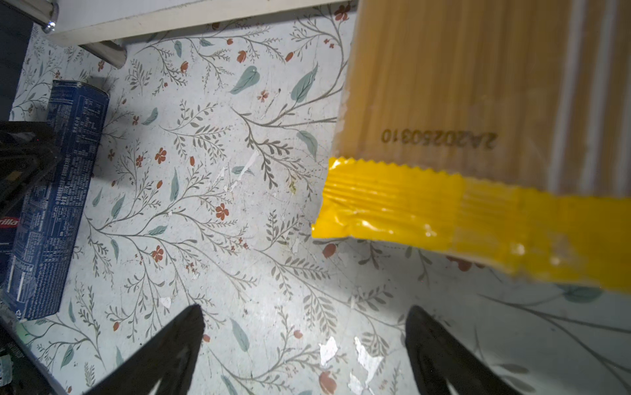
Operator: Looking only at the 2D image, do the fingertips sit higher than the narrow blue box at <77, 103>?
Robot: Nope.
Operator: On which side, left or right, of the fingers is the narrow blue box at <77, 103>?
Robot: Left.
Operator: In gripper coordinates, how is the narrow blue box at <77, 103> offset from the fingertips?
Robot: Left by 0.273 m, up by 0.060 m, forward by 0.214 m.
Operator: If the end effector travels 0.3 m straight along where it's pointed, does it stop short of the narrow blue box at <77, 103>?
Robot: nope
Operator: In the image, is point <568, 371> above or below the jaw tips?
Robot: Below.
